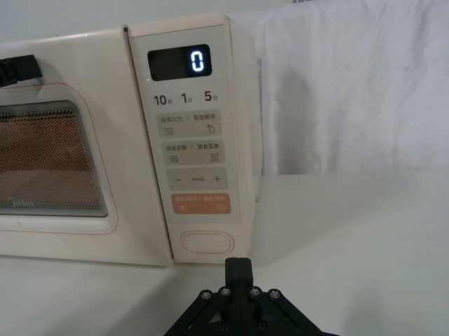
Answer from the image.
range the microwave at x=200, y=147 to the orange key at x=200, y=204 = 59 mm
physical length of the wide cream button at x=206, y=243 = 57 mm
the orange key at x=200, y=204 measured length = 58 mm
